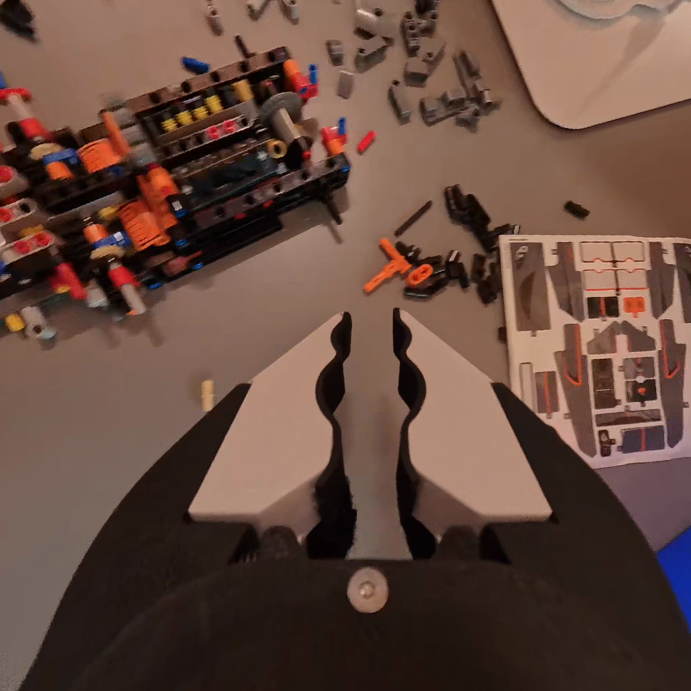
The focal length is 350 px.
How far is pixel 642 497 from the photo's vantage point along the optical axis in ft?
0.683

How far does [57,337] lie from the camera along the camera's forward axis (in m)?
0.194

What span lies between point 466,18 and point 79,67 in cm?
24.6

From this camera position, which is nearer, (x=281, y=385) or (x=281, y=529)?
(x=281, y=529)

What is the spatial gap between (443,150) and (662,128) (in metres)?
0.175

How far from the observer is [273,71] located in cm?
19.8

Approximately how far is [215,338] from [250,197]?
0.257 feet

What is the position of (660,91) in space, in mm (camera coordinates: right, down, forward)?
(234, -188, 241)

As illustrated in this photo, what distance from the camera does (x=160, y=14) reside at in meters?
0.219

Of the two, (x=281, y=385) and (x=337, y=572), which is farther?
(x=281, y=385)

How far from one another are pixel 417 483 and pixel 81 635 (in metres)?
0.055

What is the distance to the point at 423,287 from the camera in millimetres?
213

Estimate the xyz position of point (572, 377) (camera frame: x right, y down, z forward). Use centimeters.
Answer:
(14.6, 2.0, 21.1)

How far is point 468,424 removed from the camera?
0.079 metres

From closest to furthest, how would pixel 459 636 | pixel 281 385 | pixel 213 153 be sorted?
pixel 459 636 → pixel 281 385 → pixel 213 153

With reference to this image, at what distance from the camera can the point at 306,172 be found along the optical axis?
19.1cm

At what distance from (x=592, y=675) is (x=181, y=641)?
0.051m

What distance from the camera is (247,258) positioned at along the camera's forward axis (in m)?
0.207

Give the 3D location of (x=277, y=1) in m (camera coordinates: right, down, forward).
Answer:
(-0.041, -0.218, 0.227)

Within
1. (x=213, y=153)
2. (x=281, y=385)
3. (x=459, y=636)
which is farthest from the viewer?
(x=213, y=153)

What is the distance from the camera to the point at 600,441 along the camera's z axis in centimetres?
20.9

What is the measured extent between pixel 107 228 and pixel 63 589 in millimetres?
179
